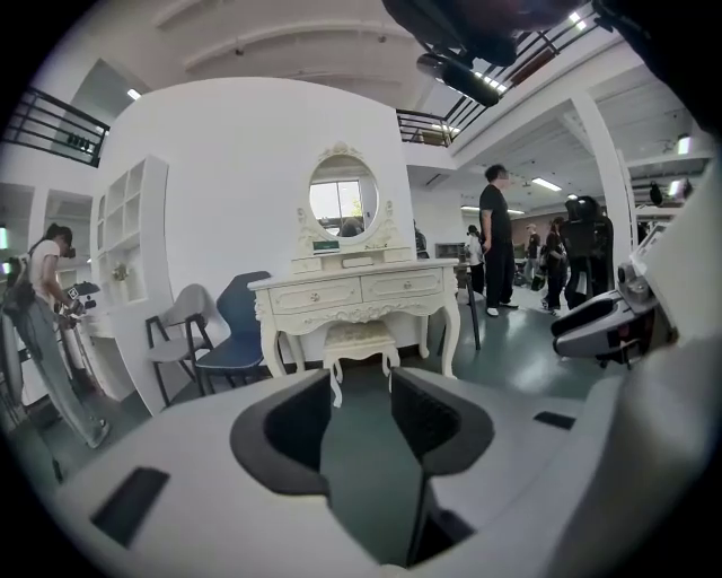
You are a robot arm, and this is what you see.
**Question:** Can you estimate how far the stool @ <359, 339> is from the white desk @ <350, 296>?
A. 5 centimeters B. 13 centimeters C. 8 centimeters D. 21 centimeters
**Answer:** D

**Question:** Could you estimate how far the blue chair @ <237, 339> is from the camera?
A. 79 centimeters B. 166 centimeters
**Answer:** A

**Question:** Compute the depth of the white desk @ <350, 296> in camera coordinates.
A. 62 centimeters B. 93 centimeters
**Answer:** A

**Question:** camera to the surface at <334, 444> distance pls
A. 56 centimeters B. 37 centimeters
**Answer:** A

